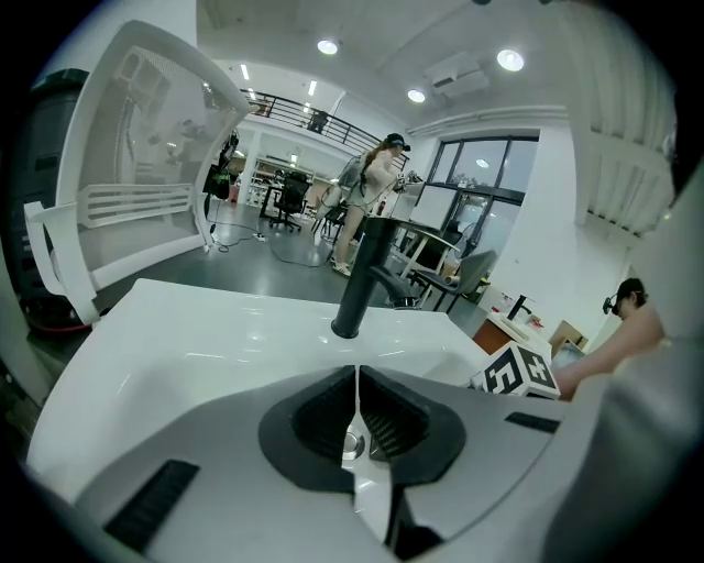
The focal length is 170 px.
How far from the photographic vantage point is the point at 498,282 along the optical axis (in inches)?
113.75

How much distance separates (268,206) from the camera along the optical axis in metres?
3.526

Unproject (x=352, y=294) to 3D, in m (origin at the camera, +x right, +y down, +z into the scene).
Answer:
(-0.004, 0.012, 0.228)

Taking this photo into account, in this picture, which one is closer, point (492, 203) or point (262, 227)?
point (262, 227)

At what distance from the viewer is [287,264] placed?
1626 millimetres

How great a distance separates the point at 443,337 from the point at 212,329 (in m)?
0.436

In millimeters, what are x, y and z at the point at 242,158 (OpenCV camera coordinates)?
(-3249, -3645, 3558)

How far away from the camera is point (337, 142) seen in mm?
4307

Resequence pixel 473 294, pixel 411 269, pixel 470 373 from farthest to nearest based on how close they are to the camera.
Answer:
pixel 473 294 > pixel 411 269 > pixel 470 373

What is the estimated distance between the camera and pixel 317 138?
4055mm

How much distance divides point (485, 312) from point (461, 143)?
5.169 metres

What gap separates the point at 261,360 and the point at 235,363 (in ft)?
0.098

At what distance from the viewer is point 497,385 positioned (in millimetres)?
134

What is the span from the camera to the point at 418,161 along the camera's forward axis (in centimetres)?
491.6

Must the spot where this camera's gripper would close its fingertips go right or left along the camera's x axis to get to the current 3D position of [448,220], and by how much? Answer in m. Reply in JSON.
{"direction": "right", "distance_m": 0.793}

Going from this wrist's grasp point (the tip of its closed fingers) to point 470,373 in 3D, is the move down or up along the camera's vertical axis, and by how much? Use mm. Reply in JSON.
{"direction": "down", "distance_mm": 129}

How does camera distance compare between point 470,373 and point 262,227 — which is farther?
point 262,227

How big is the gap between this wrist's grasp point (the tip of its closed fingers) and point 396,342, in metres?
0.197

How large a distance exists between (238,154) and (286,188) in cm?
284.9

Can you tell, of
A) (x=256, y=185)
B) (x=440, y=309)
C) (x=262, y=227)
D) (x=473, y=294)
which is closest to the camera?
(x=440, y=309)

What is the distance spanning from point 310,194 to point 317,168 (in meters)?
0.872

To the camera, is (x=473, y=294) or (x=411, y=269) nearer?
(x=411, y=269)

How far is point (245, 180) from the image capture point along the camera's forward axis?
12.188 ft

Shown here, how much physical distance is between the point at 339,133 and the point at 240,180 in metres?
3.398

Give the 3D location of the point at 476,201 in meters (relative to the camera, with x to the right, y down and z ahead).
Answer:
(3.189, -2.202, 3.546)

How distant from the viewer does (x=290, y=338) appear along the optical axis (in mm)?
212

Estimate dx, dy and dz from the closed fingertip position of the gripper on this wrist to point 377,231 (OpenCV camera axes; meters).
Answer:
(0.018, -0.117, 0.081)
